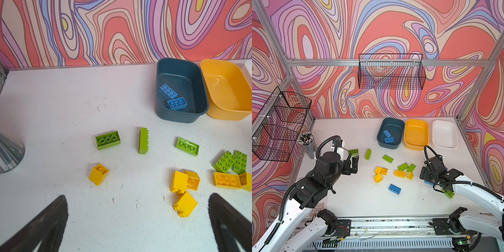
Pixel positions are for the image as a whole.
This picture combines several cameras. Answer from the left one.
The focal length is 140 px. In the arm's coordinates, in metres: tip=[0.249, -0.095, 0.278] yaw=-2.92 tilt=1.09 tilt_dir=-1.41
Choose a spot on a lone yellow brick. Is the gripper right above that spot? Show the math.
Lone yellow brick: at (99, 174)
Spot straight below the gripper: (121, 224)
Gap right in the image ≈ -0.058 m
Gap up in the image ≈ 0.092 m
Image right, in the arm's axes = (cos(yaw), sin(yaw)) = (cos(-2.92), sin(-2.92)) = (-0.976, -0.220)
Image up, in the arm's axes = (-sin(yaw), cos(yaw)) = (0.220, -0.976)
Move = gap right · image right + gap up · image up = -0.058 · (-0.976, -0.220) + 0.092 · (0.220, -0.976) = (0.077, -0.077) m
Goal = tip + move = (0.249, -0.095) + (0.077, -0.077) = (0.326, -0.172) m
Length of the move = √(0.077² + (-0.077)²) = 0.109 m
Lined up (within 0.02 m)? 0.109 ≥ 0.02, so no
